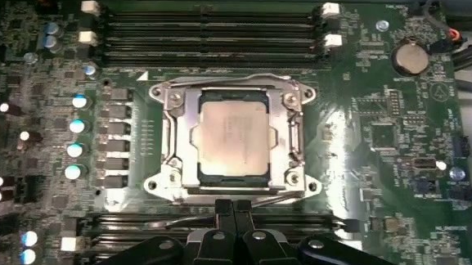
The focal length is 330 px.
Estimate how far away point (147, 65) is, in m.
0.20
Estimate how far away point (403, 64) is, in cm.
20.0
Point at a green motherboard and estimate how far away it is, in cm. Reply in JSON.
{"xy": [377, 136], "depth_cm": 19.7}
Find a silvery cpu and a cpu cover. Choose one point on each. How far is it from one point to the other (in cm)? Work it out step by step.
Silvery cpu: pixel (231, 132), depth ≈ 18.9 cm
Cpu cover: pixel (178, 127), depth ≈ 19.2 cm
Offset in the image plane ≈ 3.1 cm
Depth offset = 19.2 - 18.9 = 0.3 cm
Distance = √(offset in the image plane² + depth offset²) = √(3.1² + 0.3²) = 3.1 cm
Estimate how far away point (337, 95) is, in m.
0.20
